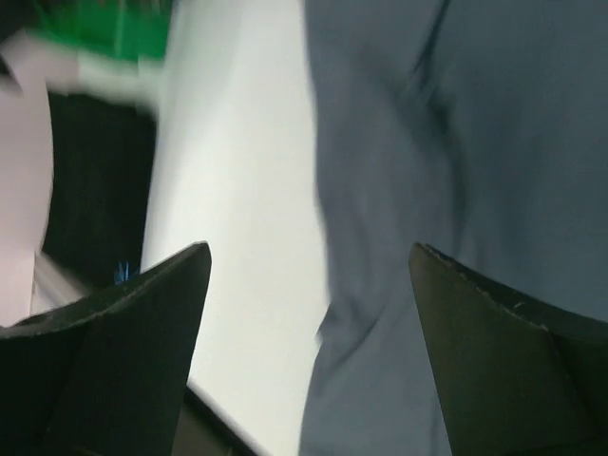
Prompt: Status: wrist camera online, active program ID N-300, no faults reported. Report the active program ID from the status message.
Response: N-300

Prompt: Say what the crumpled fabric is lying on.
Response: The blue-grey fabric is lying on a pale, whitish surface.

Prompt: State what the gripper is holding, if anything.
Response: Nothing can be seen held between the gripper's fingers.

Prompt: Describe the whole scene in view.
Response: A blurry close view shows a slate blue-grey cloth with folds spread over a pale, whitish surface. Two dark gripper fingers reach in from the bottom corners. Beyond the pale surface, at the left, there are dark areas and a patch of green near the top.

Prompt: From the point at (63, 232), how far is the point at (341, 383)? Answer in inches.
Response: 19.9 inches.

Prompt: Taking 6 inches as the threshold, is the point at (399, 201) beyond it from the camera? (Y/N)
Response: Y.

